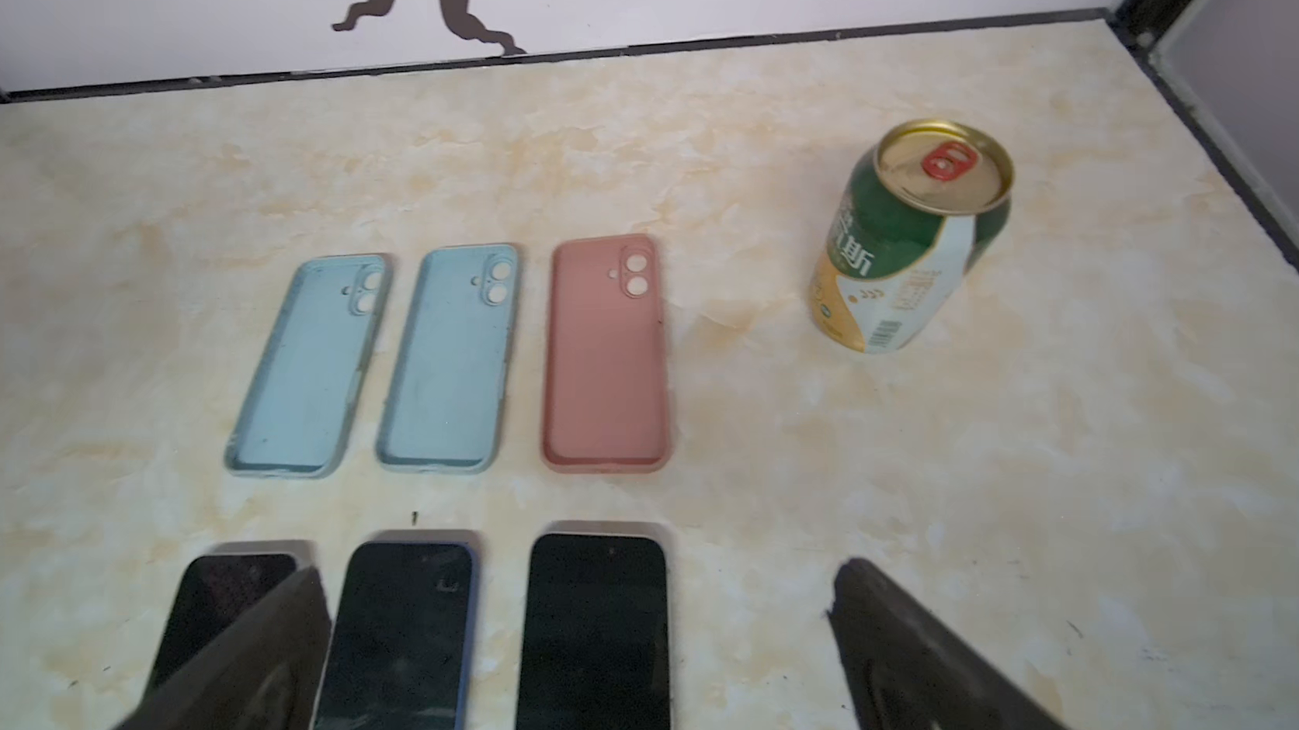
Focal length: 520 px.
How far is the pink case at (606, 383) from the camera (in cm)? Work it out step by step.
Real size ≈ 15.3 cm
Opposite edges: (606, 236), (606, 472)
Size in the image = 472 - 236 = 236 px
Distance from the camera = focal length × real size / size in the image = 520 × 15.3 / 236 = 33.7 cm
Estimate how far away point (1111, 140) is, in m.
0.364
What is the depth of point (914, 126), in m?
0.243
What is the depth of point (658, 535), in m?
0.272
